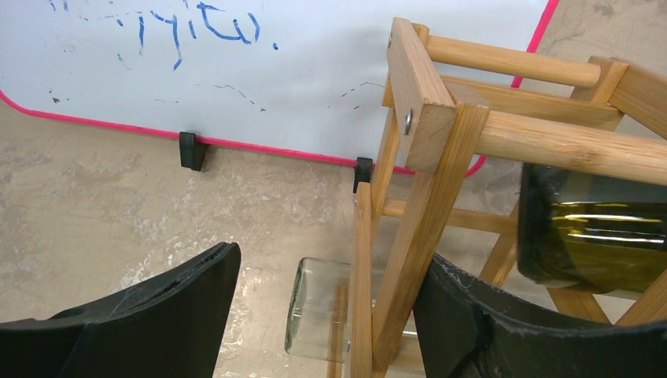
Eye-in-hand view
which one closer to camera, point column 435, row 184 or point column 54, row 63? That would be point column 435, row 184.
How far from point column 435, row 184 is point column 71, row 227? 0.340m or so.
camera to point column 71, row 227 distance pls Roughly 0.300m from the viewpoint.
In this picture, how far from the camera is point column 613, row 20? About 0.372m from the camera.
